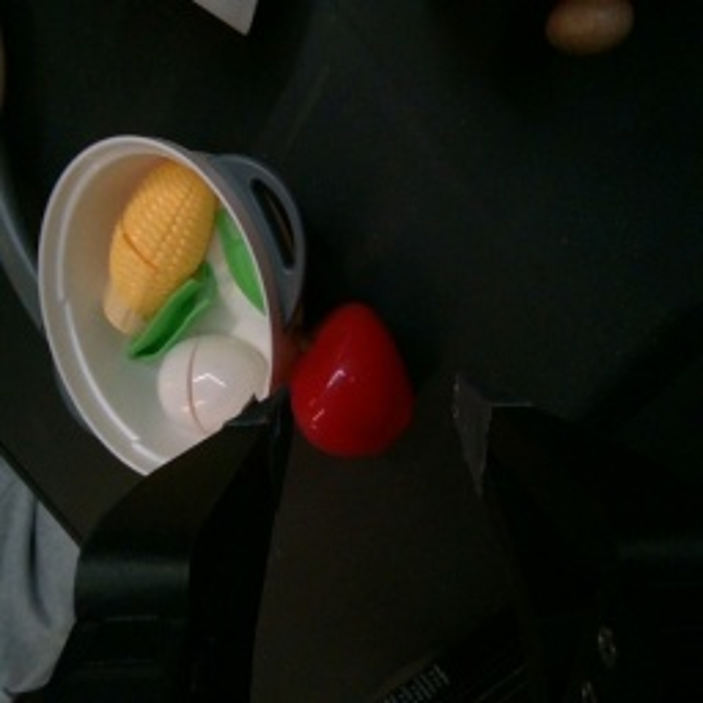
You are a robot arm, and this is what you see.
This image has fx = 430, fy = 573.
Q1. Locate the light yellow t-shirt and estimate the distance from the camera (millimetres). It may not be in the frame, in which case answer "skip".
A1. skip

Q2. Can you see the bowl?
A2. yes

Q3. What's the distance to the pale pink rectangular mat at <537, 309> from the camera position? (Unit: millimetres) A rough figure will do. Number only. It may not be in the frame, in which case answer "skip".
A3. skip

